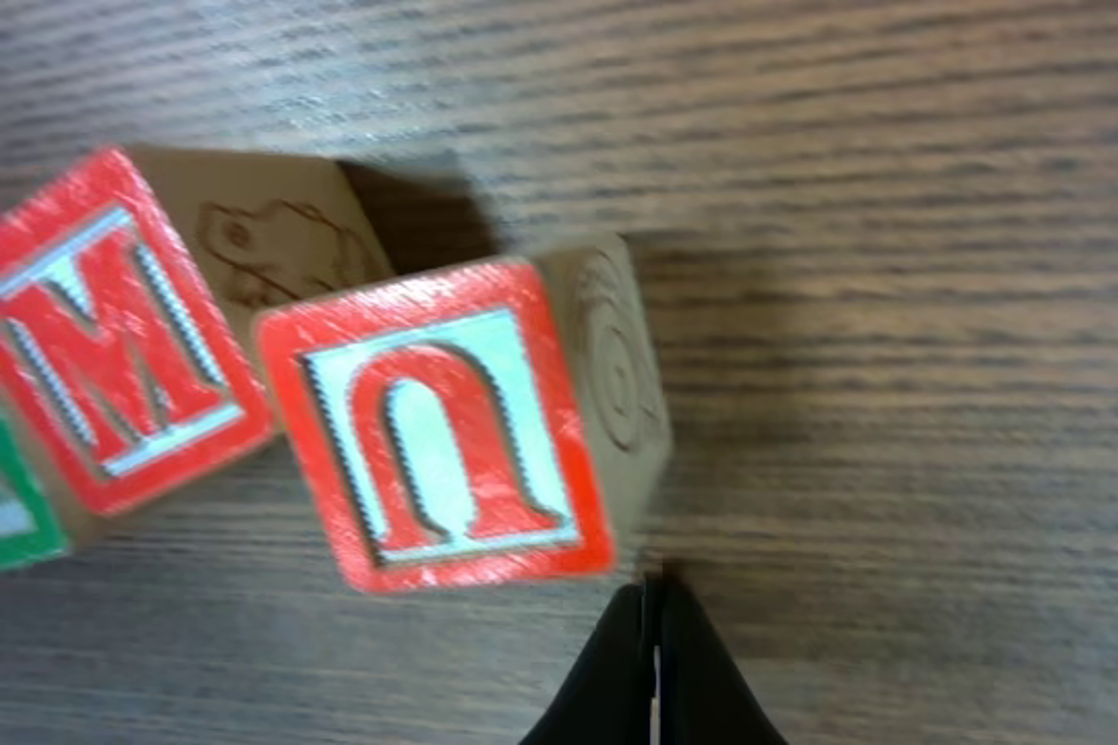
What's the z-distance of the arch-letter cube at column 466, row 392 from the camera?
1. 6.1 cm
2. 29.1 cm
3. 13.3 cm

1. 6.1 cm

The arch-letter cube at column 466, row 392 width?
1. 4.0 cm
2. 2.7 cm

1. 4.0 cm

